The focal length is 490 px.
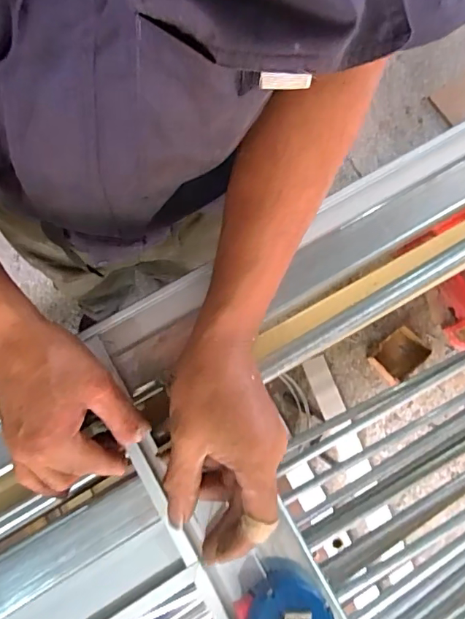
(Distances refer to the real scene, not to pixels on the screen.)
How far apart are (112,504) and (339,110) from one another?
337 millimetres

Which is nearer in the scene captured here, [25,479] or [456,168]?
[25,479]

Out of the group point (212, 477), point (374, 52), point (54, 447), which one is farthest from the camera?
point (212, 477)

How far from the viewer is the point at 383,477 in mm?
1126

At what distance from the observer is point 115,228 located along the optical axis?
428mm

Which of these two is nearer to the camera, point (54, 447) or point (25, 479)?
point (54, 447)

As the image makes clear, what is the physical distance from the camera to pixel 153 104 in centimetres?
26.0

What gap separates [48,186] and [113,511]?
0.812ft

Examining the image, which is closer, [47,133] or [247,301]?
[47,133]

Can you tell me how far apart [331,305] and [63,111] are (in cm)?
30.7

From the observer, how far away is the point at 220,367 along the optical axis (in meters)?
0.34

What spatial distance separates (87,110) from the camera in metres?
0.27

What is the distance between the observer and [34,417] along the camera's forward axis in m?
0.32

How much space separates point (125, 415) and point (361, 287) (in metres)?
0.26

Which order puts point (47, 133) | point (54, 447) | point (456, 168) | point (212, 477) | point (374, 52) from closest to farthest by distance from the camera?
1. point (374, 52)
2. point (47, 133)
3. point (54, 447)
4. point (212, 477)
5. point (456, 168)

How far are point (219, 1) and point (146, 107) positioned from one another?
7.9cm

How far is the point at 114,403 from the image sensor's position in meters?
0.35

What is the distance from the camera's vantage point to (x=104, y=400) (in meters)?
0.35

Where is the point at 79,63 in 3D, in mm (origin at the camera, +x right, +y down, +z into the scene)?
(-83, -133, 249)

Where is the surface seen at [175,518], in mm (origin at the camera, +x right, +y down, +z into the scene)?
(-41, 145, 357)

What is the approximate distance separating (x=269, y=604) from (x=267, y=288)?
0.21 m

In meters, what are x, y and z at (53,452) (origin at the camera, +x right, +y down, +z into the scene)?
(-0.118, 0.093, 0.328)

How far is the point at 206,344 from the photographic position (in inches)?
13.49
